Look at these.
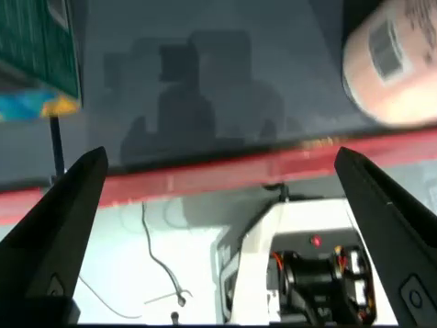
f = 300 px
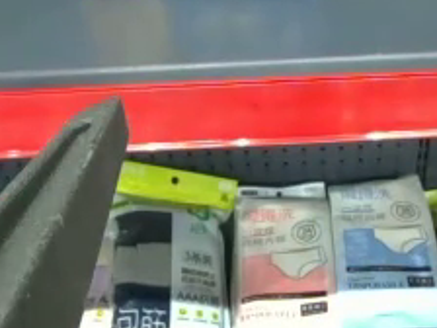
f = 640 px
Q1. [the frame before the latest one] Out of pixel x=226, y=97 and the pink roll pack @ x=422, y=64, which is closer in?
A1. The pink roll pack @ x=422, y=64

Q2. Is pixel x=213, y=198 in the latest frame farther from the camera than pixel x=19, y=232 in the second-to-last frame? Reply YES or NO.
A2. YES

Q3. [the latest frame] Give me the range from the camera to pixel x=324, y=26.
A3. 392 mm

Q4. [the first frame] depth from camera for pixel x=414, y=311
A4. 86 mm

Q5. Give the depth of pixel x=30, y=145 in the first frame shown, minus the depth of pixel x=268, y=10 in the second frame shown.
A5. -197 mm

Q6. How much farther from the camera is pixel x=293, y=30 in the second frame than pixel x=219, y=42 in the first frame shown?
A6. 164 mm

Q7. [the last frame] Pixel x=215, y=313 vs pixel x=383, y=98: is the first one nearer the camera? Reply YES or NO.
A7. NO

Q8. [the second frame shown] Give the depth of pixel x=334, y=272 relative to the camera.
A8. 739 mm

